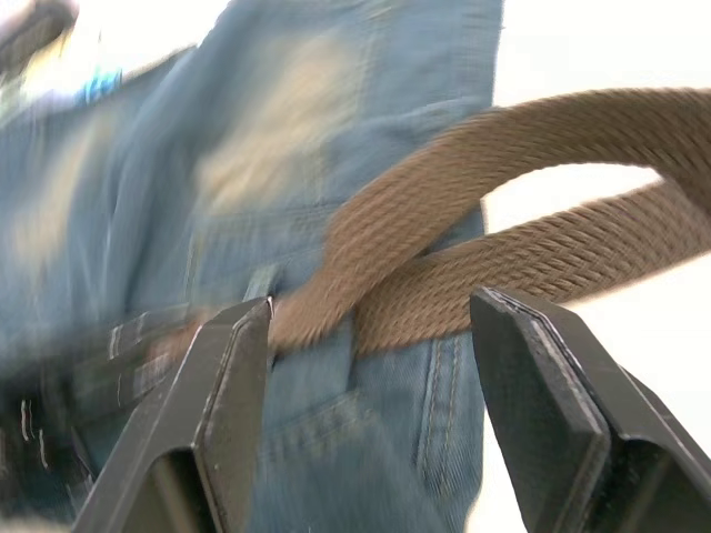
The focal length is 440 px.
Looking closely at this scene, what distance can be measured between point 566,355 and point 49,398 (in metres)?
0.166

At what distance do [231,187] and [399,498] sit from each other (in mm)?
158

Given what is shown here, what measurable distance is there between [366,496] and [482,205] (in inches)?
3.90

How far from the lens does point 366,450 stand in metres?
0.118

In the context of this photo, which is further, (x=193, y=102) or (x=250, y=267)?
(x=193, y=102)

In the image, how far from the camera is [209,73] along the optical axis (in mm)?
273

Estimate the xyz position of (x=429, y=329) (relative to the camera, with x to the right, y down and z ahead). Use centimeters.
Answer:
(2.1, 1.8, 12.1)

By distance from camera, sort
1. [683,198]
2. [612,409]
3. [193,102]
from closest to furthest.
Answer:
[612,409] < [683,198] < [193,102]

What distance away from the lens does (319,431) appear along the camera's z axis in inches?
4.83

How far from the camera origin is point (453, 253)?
0.122 metres

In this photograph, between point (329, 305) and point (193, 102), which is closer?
point (329, 305)

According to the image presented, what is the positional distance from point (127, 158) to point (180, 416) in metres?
0.238

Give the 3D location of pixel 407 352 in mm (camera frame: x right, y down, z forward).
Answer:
(14, 25, 121)

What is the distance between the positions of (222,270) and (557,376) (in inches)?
6.14

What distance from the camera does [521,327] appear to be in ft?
0.234

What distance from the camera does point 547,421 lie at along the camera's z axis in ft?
0.204

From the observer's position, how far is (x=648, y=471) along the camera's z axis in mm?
53

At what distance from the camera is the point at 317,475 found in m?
0.121

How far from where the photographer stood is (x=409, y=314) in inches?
4.82

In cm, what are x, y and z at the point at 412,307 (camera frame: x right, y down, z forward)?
(1.6, 1.2, 12.3)

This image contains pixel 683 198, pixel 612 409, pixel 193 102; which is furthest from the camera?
pixel 193 102

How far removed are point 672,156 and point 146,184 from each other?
23.3cm
